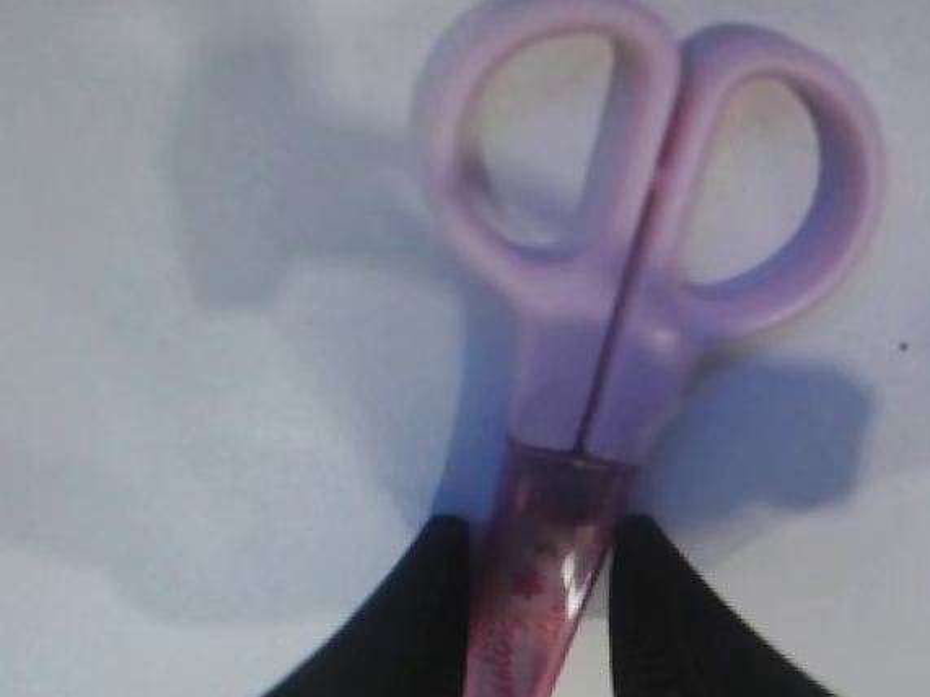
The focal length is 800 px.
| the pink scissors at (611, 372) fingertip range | 0.038 meters |
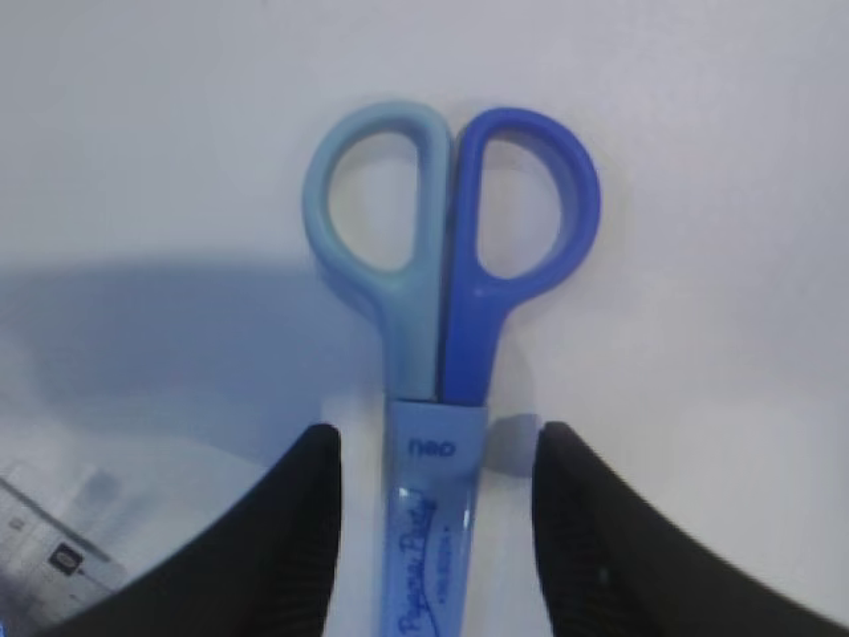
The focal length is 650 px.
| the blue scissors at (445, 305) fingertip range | 0.034 meters |
